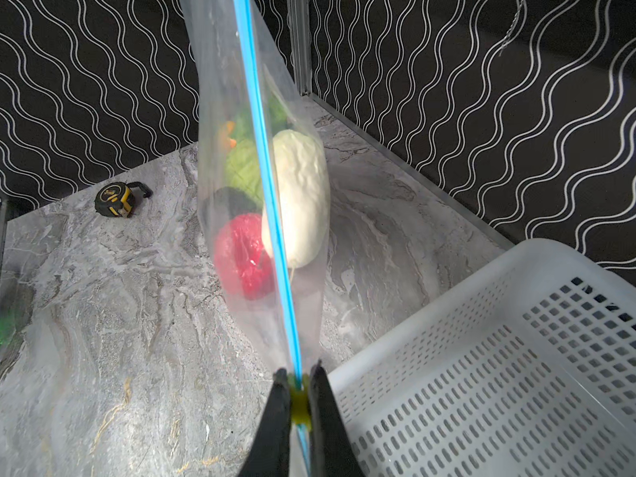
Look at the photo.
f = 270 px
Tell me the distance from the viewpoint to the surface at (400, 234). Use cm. I'd estimate 43.9 centimetres.
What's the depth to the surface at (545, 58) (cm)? The surface at (545, 58) sits about 32.5 centimetres away.
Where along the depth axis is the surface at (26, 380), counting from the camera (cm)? About 32.7 centimetres.
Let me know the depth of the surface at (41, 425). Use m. That's 0.300 metres.
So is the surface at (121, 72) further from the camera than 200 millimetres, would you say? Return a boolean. True
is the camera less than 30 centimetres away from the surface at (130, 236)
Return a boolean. False
